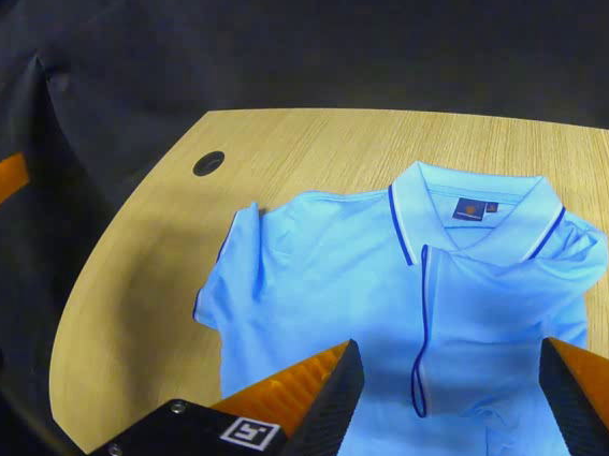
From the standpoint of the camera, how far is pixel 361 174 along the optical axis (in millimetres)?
382

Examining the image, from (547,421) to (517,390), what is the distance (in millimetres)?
37

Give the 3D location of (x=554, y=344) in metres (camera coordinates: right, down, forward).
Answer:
(0.099, 0.061, 0.109)

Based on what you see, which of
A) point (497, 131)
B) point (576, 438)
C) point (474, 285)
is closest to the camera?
point (576, 438)

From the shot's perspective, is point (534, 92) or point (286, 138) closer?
point (534, 92)

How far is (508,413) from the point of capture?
0.570 feet

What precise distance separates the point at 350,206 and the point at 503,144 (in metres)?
0.20

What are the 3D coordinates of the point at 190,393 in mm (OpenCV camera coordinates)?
(-128, 174, 286)

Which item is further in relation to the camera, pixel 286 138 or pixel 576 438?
pixel 286 138

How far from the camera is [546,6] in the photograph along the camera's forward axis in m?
0.19

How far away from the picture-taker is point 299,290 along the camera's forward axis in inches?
12.27

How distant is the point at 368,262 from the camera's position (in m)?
0.30

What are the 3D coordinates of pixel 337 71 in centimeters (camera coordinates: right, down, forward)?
(2.9, -22.7, 40.4)

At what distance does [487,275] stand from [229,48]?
1.478ft

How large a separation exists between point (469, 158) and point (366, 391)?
29.4cm

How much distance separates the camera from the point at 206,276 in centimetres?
36.7

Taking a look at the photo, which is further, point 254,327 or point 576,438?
point 254,327

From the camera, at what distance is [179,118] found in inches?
24.46

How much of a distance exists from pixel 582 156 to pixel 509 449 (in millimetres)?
355

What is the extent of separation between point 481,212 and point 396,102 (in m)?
0.23

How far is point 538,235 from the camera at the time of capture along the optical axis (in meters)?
0.25

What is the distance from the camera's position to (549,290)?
0.21 meters

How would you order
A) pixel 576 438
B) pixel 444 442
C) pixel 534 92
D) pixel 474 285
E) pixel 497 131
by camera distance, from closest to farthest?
pixel 576 438
pixel 444 442
pixel 474 285
pixel 534 92
pixel 497 131
